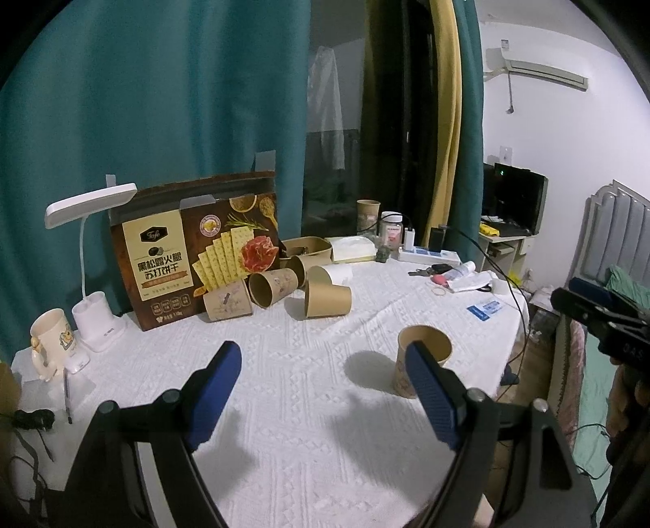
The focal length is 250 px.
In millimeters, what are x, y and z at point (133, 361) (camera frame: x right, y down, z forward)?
(-318, 142, 317)

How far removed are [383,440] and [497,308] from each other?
0.425 metres

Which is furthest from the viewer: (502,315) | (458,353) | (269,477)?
(502,315)

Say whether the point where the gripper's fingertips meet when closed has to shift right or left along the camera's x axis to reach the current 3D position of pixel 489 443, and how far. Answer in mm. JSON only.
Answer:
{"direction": "right", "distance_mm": 47}

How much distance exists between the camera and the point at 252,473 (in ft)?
0.650

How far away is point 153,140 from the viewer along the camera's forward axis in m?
0.358

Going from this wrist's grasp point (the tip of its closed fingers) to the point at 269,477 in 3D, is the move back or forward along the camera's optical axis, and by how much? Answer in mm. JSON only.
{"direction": "forward", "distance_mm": 65}

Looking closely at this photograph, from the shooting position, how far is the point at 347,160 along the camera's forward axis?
4.341 feet

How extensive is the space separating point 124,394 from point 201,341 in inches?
6.70

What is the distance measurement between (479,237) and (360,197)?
0.687 metres

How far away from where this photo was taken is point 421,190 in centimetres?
109.9

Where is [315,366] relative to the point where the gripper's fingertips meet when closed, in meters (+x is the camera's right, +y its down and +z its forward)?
(-0.010, 0.098, 0.222)

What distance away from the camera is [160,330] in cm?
39.7

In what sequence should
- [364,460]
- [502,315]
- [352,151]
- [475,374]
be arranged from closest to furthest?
1. [364,460]
2. [475,374]
3. [502,315]
4. [352,151]

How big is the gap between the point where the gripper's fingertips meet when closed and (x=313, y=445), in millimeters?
190

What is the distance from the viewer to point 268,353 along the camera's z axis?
14.75 inches

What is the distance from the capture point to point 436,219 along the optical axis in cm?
102.8

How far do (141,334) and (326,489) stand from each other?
0.412 meters

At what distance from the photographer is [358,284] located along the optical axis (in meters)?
0.573

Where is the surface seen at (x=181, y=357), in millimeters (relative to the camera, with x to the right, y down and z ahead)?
(-229, 131, 347)

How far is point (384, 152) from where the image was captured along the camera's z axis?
1.147 m

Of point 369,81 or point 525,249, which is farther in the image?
point 525,249

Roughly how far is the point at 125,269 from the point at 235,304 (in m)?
0.215

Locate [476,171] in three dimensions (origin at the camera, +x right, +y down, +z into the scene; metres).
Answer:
(0.710, -0.485, 0.910)

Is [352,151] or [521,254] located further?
[521,254]

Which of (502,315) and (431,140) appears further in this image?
(431,140)

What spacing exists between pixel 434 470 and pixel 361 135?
1.417 m
